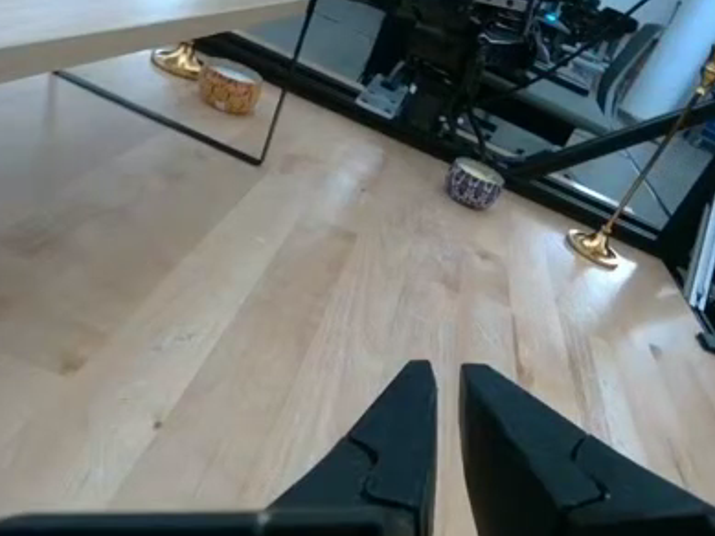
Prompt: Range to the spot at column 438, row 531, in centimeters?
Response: 28.2 centimeters

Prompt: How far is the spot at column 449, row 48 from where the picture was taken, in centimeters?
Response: 69.4 centimeters

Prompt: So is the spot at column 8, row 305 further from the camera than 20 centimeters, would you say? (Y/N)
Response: Y

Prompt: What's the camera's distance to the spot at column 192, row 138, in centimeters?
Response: 53.5 centimeters

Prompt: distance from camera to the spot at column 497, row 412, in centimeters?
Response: 8.1 centimeters

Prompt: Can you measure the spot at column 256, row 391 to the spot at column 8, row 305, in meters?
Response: 0.130 meters

